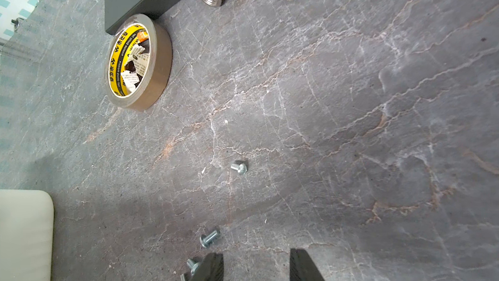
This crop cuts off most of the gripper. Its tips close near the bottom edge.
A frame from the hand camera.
lateral correction for the screw near (207, 240) ... Left
axial distance tip to the screw near (207, 240) ... 0.066 m
